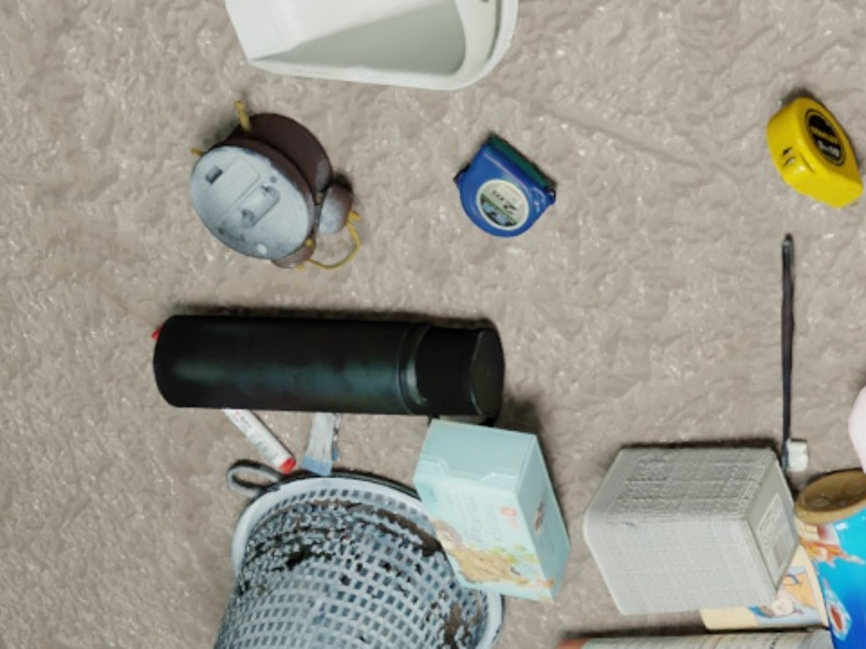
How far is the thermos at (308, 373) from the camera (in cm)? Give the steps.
Edges: (153, 356), (505, 371)
Physical size parallel to the image plane ≈ 24.5 cm
Size in the image = √((505 - 153)² + (371 - 356)²) = 352 px
Focal length ≈ 1660 px
Distance from the camera = focal length · physical size / size in the image = 1660 · 24.5 / 352 = 115.5 cm
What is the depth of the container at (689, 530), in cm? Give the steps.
Edges: (583, 537), (797, 537)
Physical size parallel to the image plane ≈ 14.3 cm
Size in the image = 797 - 583 = 214 px
Distance from the camera = focal length · physical size / size in the image = 1660 · 14.3 / 214 = 110.9 cm
